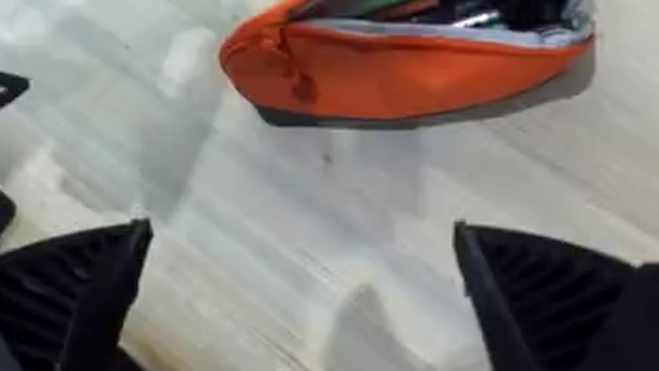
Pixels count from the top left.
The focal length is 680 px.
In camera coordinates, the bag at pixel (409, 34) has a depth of 39 centimeters.
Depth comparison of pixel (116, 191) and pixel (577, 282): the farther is pixel (116, 191).
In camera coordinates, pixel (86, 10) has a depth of 53 centimeters.
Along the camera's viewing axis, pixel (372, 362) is 45 centimeters out.
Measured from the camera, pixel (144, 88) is 51 centimeters away.
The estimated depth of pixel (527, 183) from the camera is 45 centimeters.
